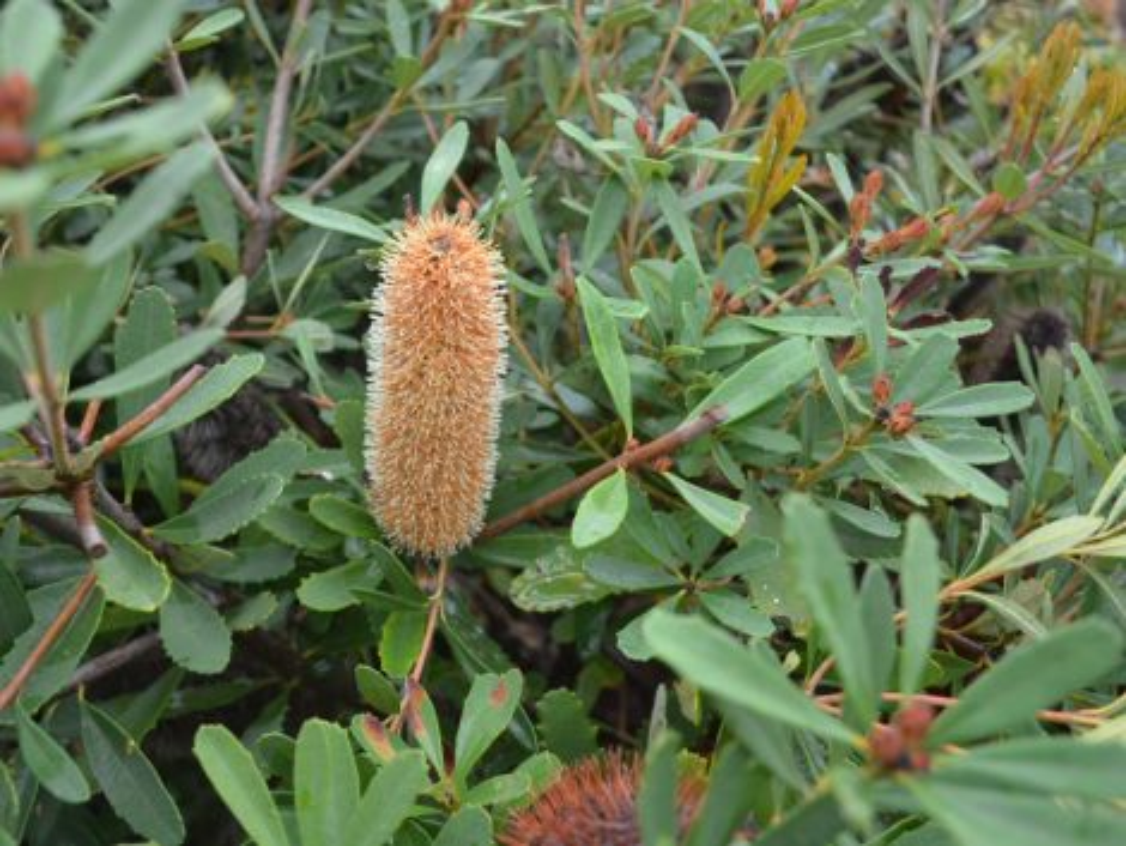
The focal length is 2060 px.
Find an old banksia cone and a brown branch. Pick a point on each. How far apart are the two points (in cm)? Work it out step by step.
Old banksia cone: pixel (434, 384), depth ~ 65.5 cm
Brown branch: pixel (609, 468), depth ~ 65.5 cm
Offset across the image ~ 6.2 cm
Depth offset = 65.5 - 65.5 = 0.0 cm
Total distance = sqrt(offset across the image**2 + depth offset**2) = sqrt(6.2**2 + 0.0**2) = 6.2 cm
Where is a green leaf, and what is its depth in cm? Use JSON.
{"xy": [832, 600], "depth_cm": 48.4}
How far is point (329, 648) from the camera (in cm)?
75.9
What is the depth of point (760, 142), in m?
0.754
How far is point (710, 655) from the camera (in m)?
0.480
